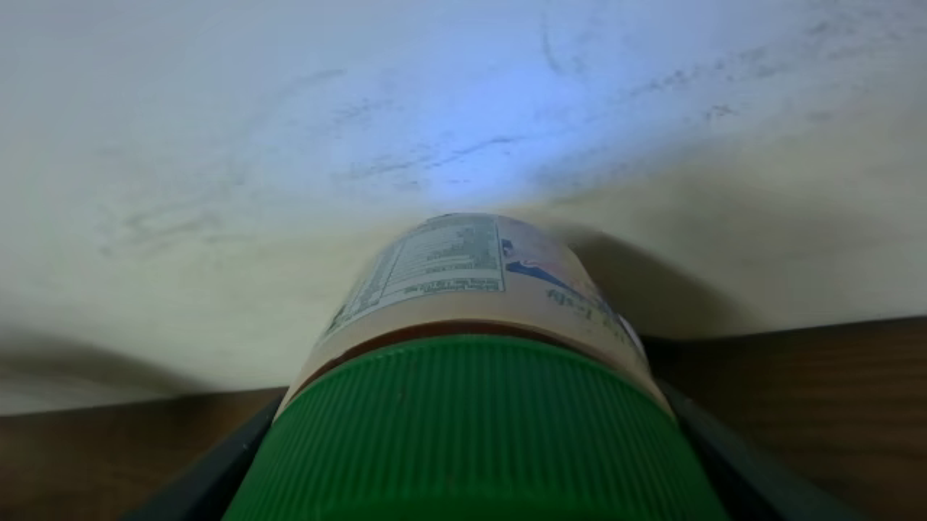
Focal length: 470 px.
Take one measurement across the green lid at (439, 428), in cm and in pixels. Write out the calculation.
True span: about 5.8 cm
Opposite edges: (271, 428), (677, 428)
Apparent span = 677 - 271 = 406 px
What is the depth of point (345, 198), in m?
0.188
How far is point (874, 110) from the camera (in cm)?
13.9
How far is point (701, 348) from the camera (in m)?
0.235
